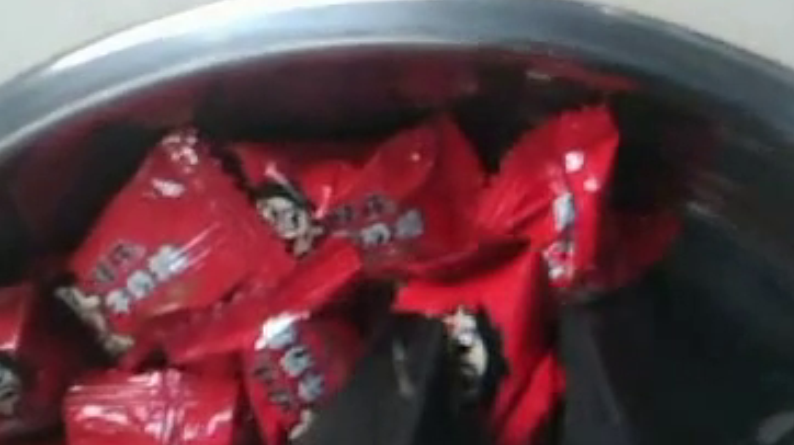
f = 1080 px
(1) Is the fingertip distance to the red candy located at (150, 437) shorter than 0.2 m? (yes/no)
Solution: yes
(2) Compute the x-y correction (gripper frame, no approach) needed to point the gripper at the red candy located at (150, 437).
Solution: 0.053 m left, 0.032 m down
